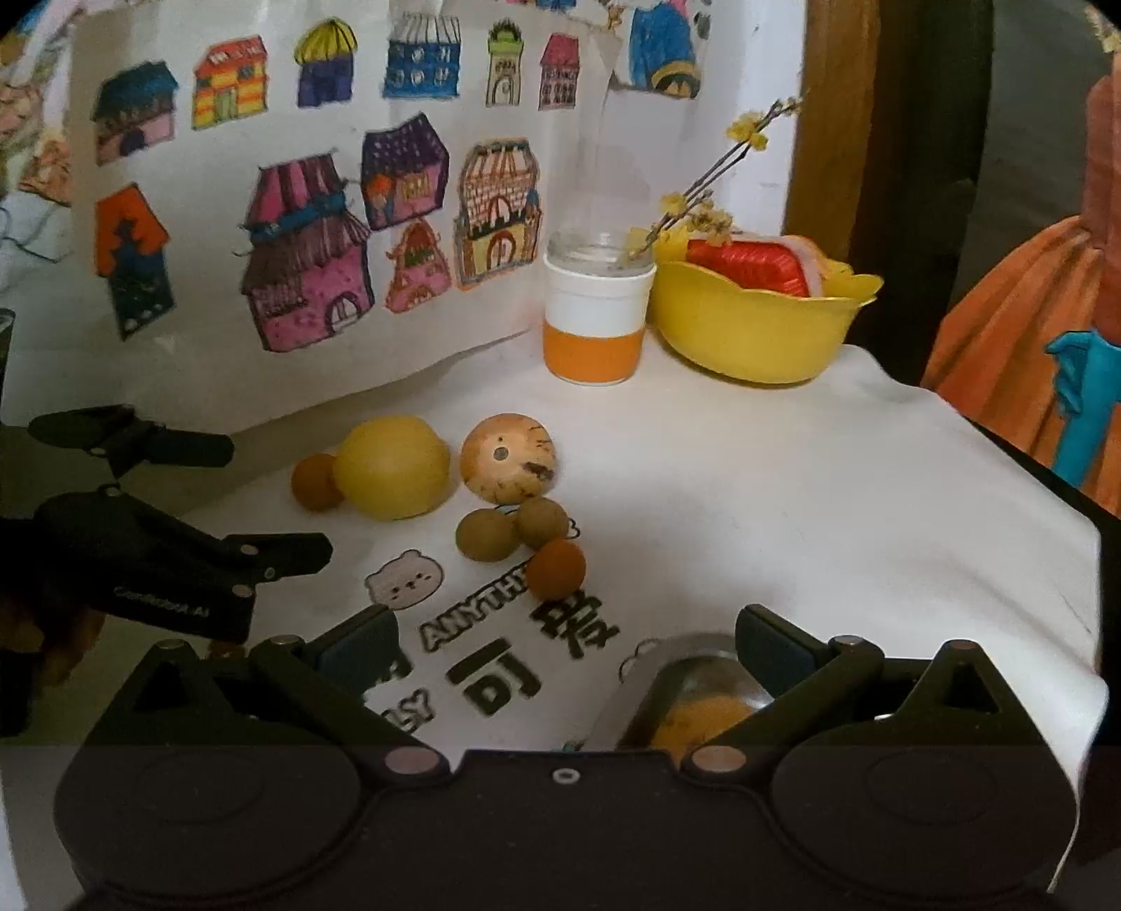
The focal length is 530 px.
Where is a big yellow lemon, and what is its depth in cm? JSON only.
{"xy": [391, 477], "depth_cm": 25.8}
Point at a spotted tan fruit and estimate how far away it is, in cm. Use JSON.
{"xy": [509, 456], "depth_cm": 27.4}
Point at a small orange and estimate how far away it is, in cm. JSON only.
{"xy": [315, 481], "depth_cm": 27.4}
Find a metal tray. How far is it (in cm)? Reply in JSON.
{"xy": [691, 663], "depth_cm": 21.0}
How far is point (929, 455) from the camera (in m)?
0.357
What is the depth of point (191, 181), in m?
0.183
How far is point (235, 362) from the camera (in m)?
0.254
